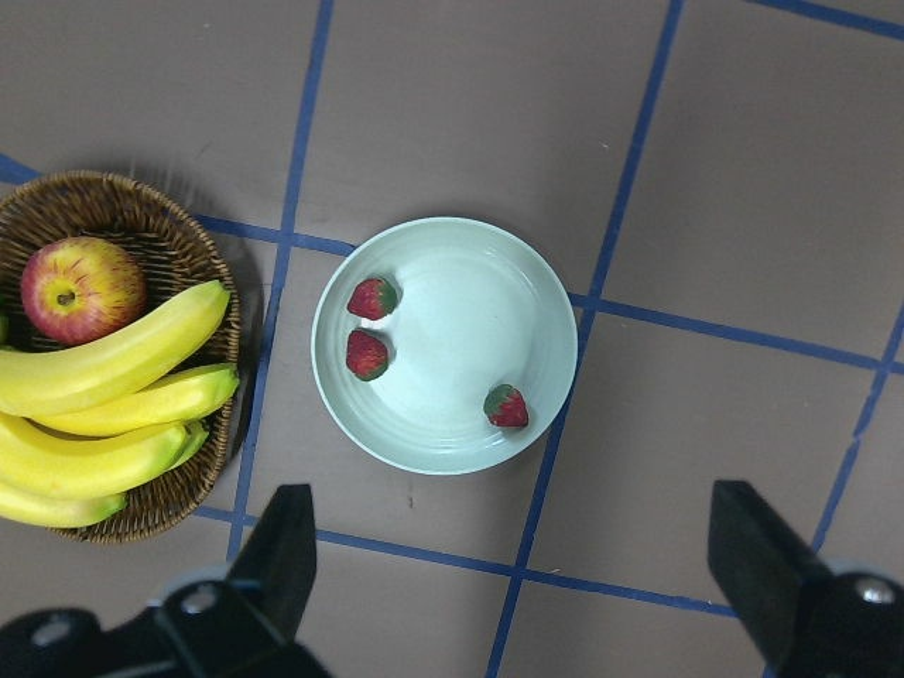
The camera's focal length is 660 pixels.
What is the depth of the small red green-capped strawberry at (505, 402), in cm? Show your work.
Physical size ≈ 3.2 cm
Edges: (505, 384), (505, 427)
Size in pixels = 427 − 384 = 43 px
Depth = focal length × physical size / size in pixels = 660 × 3.2 / 43 = 49.1 cm
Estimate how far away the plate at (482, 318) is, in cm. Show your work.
Physical size ≈ 19.7 cm
Edges: (311, 346), (577, 346)
Size in pixels = 577 − 311 = 266 px
Depth = focal length × physical size / size in pixels = 660 × 19.7 / 266 = 48.9 cm
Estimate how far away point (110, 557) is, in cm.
55.9
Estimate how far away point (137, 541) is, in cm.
55.5
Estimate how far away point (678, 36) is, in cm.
46.7
